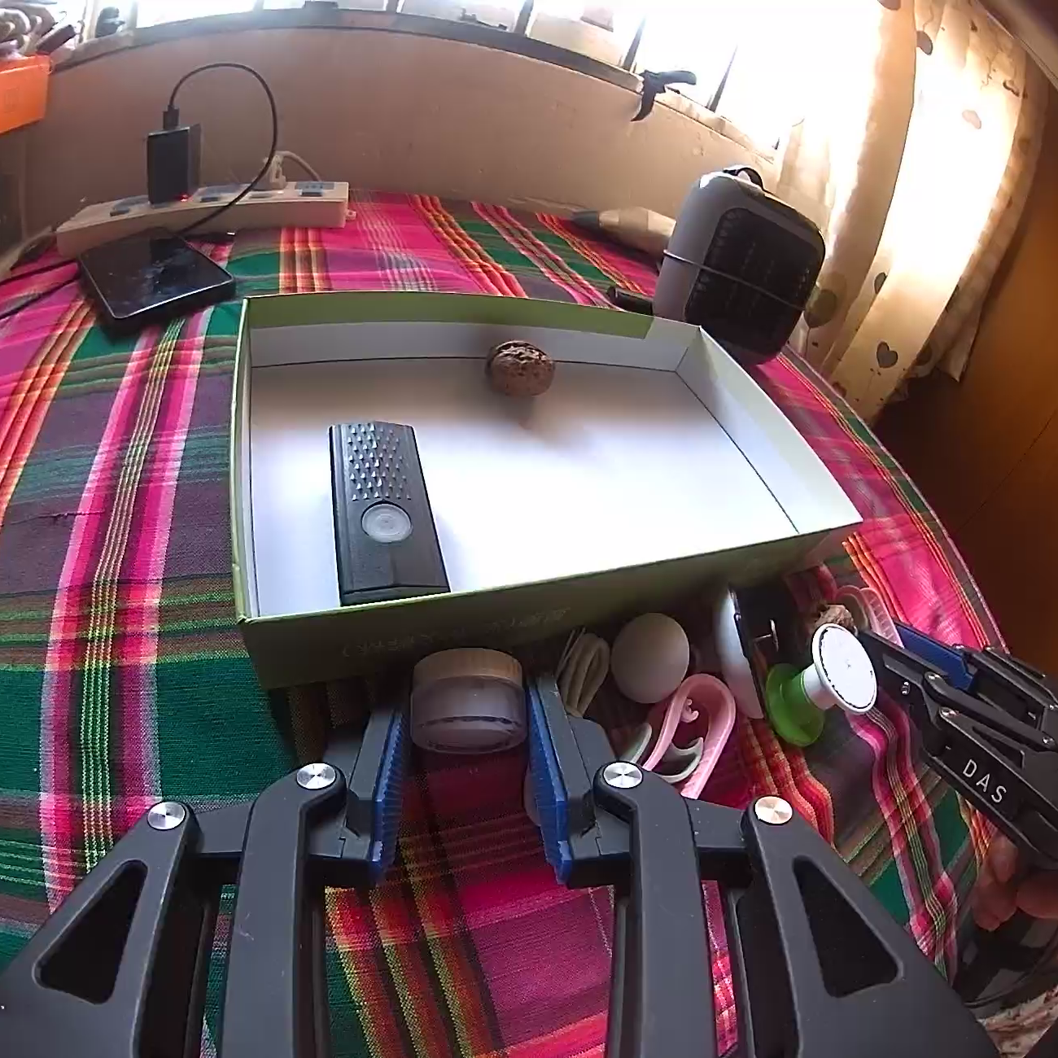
Input: How far from the camera would you say the power strip at (203, 207) is? Tell me briefly.
Output: Approximately 10.9 inches.
Input: Which is more close to camera, the black phone at (158, 277) or the green-sided open box at (272, 383)? Tell me briefly.
Output: The green-sided open box, by the look of it.
Input: Could you estimate how far the wooden lid at (468, 665) is from the camera? Tell me briefly.
Output: 4.4 inches from the camera.
Input: gripper aperture needed for the walnut at (520, 369)? Tell me briefly.
Output: Best guess: 1.1 inches.
